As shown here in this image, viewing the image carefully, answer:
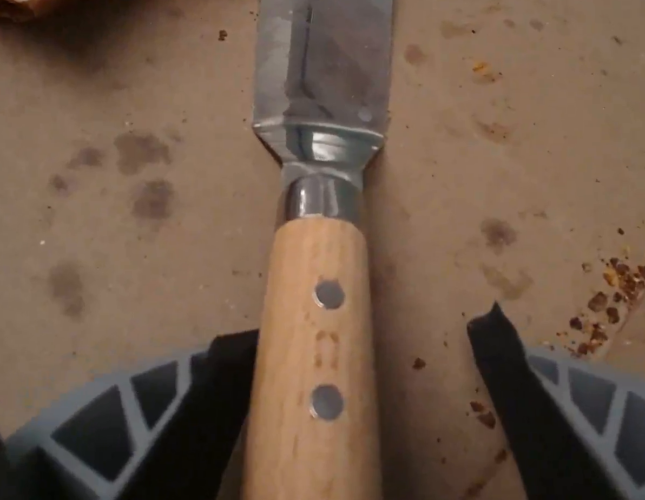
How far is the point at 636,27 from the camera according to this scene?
0.728ft

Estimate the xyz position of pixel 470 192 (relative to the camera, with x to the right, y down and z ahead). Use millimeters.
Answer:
(46, -18, 162)

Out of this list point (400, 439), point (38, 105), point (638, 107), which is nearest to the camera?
point (400, 439)

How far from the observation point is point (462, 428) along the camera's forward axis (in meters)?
0.130

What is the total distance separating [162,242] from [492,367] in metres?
0.087

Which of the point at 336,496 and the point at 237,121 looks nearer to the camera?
the point at 336,496

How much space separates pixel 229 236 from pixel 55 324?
0.154 ft

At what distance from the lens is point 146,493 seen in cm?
7.6

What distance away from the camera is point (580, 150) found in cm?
17.9

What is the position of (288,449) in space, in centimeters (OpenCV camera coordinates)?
(-0.6, 3.1, 8.3)

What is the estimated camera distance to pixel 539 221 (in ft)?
0.530

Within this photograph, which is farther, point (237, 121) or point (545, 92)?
point (545, 92)

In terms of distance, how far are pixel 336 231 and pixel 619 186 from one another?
0.409 ft

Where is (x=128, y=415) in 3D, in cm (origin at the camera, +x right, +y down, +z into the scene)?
(-3.1, 2.6, 8.4)

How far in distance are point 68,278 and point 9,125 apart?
5.3 centimetres

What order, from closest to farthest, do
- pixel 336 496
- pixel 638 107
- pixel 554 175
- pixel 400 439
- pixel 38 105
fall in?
pixel 336 496 → pixel 400 439 → pixel 38 105 → pixel 554 175 → pixel 638 107

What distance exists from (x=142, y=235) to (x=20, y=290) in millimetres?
32

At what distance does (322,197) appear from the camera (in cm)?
11.3

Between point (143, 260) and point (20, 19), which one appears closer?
point (143, 260)

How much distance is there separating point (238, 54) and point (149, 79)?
0.030 metres

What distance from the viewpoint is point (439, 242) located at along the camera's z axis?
15.2cm

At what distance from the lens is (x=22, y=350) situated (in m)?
0.122

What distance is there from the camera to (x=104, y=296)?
0.430 feet
